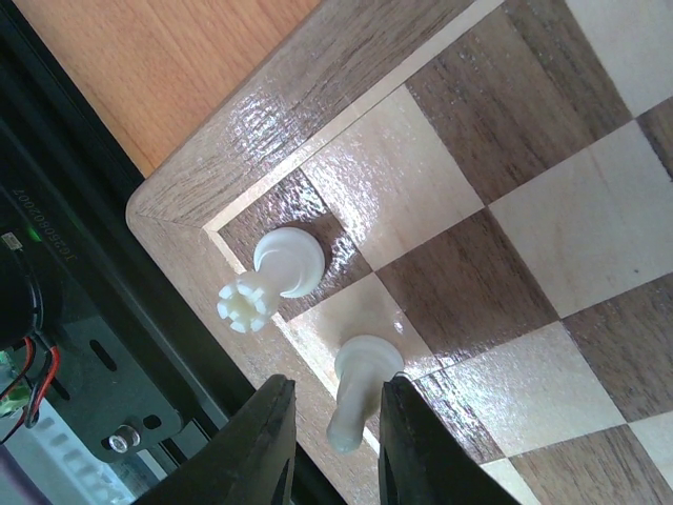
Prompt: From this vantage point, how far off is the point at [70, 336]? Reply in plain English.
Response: 16.9 centimetres.

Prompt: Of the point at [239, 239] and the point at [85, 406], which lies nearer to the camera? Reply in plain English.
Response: The point at [239, 239], I think.

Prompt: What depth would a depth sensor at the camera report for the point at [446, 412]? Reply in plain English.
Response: The point at [446, 412] sits about 10.8 centimetres away.

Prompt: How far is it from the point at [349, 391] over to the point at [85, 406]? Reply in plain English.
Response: Roughly 15.2 centimetres.

